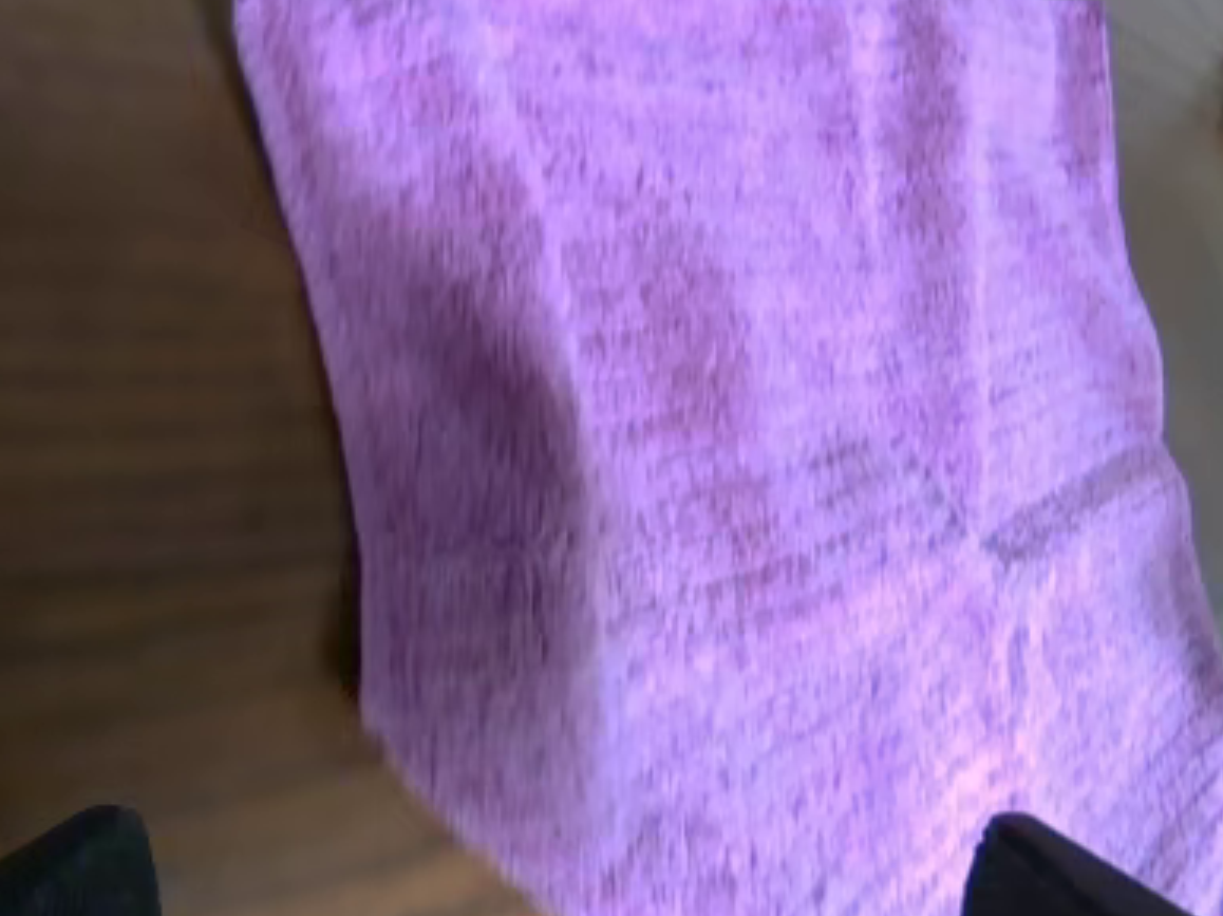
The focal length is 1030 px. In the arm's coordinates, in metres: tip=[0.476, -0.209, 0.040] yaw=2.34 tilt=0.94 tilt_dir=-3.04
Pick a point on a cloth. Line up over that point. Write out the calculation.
Cloth: pixel (784, 610)
Spot straight below the gripper: (297, 825)
Error right in the picture ≈ 0.088 m
Error up in the picture ≈ 0.035 m
Picture right, in the arm's axes = (cos(yaw), sin(yaw)) = (cos(2.34), sin(2.34)) = (-0.696, 0.718)
Picture up, in the arm's axes = (-sin(yaw), cos(yaw)) = (-0.718, -0.696)
Move = error right × picture right + error up × picture up = 0.088 × (-0.696, 0.718) + 0.035 × (-0.718, -0.696) = (-0.086, 0.039) m
New position = tip + move = (0.476, -0.209) + (-0.086, 0.039) = (0.390, -0.170) m
Length of the move = √((-0.086)² + 0.039²) = 0.094 m
Lined up already (within 0.02 m)? 0.094 ≥ 0.02, so no
